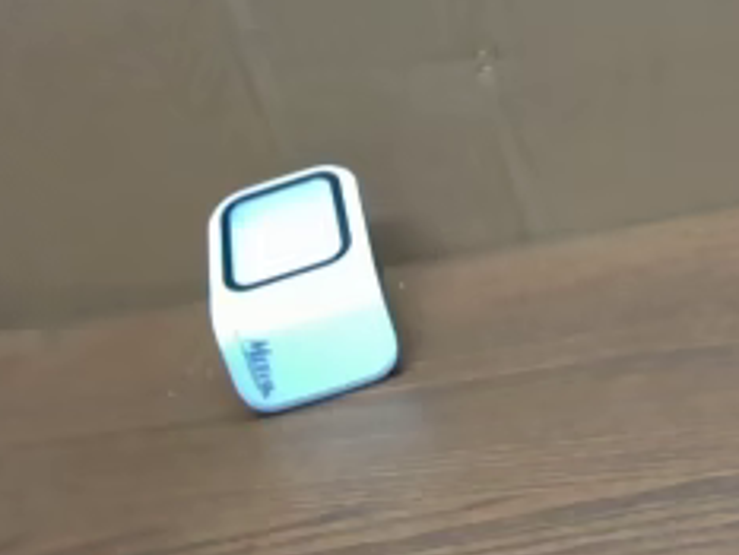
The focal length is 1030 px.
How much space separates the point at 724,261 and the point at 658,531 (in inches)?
8.43

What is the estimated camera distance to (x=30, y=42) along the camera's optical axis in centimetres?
70.5

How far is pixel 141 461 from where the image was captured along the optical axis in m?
0.558

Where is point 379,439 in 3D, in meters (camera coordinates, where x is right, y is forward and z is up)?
(0.006, 0.497, -0.078)

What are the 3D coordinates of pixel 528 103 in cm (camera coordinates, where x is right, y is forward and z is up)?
(9.7, 61.2, 10.4)

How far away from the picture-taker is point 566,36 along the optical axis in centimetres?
58.5

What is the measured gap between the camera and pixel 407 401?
523 millimetres

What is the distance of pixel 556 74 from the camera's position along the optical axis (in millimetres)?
598

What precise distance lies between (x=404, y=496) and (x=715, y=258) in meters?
0.225

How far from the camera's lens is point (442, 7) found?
1.975ft

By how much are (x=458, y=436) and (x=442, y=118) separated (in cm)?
23.3

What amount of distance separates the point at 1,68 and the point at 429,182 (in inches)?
12.02

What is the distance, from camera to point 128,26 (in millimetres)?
676

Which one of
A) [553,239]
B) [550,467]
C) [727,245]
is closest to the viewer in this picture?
[550,467]

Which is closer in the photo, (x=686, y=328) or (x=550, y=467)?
(x=550, y=467)

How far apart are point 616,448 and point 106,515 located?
25.5 centimetres

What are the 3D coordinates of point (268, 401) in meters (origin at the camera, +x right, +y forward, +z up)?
(-0.052, 0.550, -0.065)

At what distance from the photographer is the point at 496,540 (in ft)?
1.315

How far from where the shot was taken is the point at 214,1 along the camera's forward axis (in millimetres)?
647

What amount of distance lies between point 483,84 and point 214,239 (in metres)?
0.184

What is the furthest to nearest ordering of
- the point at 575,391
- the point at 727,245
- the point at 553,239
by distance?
the point at 553,239, the point at 727,245, the point at 575,391

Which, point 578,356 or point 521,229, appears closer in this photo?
point 578,356

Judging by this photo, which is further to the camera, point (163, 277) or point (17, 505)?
point (163, 277)
